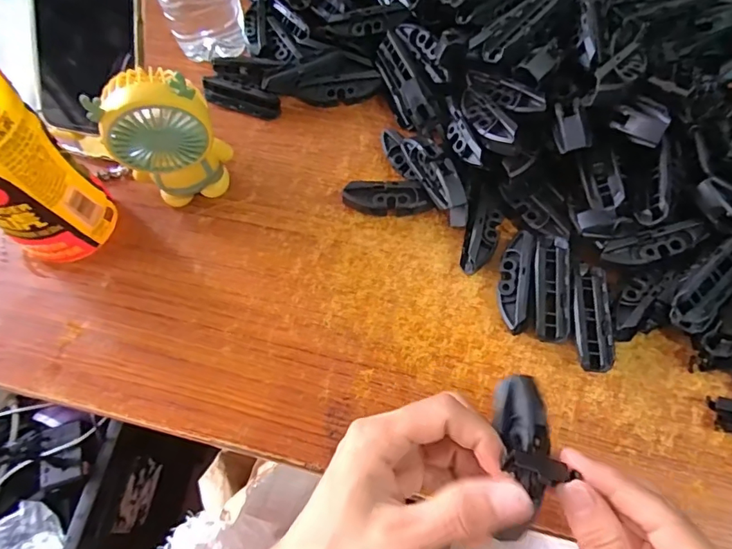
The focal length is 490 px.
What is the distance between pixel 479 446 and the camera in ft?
0.705

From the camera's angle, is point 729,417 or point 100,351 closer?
point 729,417

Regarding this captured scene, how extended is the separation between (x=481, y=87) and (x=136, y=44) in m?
0.250

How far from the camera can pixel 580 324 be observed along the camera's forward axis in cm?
31.2

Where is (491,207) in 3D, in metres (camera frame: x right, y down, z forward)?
(0.090, -0.048, 0.353)

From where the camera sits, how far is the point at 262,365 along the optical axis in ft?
1.079

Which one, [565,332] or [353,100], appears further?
[353,100]

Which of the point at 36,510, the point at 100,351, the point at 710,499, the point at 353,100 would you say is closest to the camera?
the point at 710,499

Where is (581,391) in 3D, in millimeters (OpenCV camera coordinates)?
(137, 74, 312)

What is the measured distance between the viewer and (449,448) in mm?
246

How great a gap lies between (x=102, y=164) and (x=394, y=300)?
271mm

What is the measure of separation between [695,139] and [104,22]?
0.401 m

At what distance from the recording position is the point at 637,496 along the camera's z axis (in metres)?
0.196

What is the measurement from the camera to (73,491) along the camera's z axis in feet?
1.909

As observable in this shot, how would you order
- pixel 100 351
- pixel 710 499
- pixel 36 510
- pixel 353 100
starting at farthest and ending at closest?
pixel 36 510 → pixel 353 100 → pixel 100 351 → pixel 710 499

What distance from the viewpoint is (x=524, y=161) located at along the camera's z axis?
33.6cm

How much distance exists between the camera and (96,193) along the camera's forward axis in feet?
1.181

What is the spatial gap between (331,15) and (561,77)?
0.692ft

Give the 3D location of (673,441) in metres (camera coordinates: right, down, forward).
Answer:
(0.186, 0.101, 0.297)

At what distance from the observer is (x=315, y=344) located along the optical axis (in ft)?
1.094

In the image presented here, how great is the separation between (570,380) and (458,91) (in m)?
0.219

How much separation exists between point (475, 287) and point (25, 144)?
29.6cm
